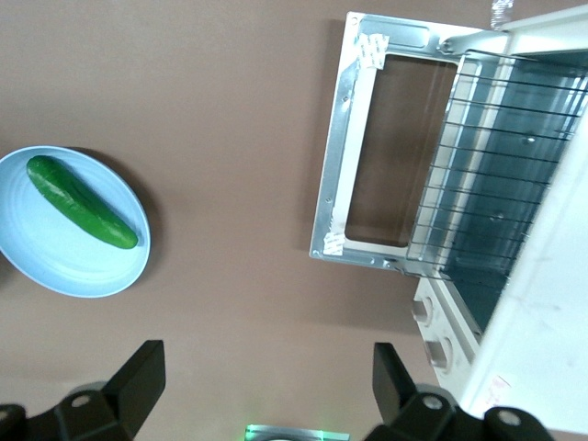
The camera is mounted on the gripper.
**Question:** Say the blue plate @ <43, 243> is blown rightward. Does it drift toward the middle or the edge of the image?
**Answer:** the middle

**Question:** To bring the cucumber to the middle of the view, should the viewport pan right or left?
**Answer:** left

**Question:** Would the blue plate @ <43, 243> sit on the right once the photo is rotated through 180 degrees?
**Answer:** yes

